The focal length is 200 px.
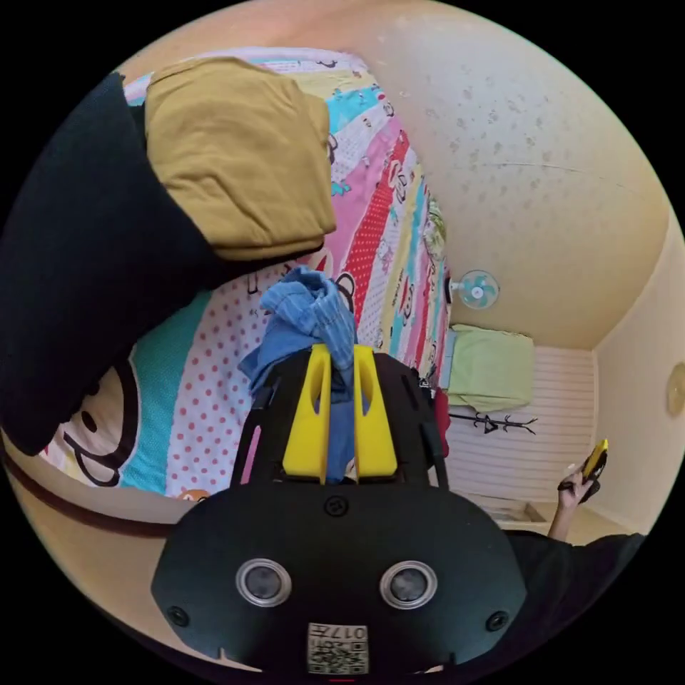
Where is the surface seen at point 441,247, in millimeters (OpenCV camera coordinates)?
(650, -684, 1160)

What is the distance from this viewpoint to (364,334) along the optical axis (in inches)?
21.11

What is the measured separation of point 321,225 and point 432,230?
114.3cm

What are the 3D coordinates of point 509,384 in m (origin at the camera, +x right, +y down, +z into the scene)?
(2.131, 0.452, 2.051)

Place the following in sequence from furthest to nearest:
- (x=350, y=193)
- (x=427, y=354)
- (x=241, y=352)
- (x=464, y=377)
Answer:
(x=464, y=377) → (x=427, y=354) → (x=350, y=193) → (x=241, y=352)

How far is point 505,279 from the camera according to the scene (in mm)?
1492

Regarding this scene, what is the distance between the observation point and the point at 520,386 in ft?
6.51

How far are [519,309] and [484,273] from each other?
0.90 meters

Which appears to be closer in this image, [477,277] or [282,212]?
[282,212]

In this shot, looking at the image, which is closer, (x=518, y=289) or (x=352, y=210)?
(x=352, y=210)

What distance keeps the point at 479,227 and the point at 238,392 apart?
1.81 metres

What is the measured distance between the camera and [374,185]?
518 mm

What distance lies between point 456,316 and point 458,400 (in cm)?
111.7

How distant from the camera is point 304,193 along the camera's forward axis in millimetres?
219

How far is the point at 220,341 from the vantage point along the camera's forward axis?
23.9 centimetres

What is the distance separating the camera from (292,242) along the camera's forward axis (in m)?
0.25

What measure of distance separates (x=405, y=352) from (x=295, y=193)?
76.6 cm

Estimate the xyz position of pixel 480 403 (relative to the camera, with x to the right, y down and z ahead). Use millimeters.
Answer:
(1787, 704, 2234)

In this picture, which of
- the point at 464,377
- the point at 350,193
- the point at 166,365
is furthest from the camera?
the point at 464,377

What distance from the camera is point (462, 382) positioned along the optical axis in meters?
2.28

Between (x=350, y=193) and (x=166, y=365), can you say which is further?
(x=350, y=193)

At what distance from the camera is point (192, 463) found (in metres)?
0.20

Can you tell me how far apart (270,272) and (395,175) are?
79.1cm
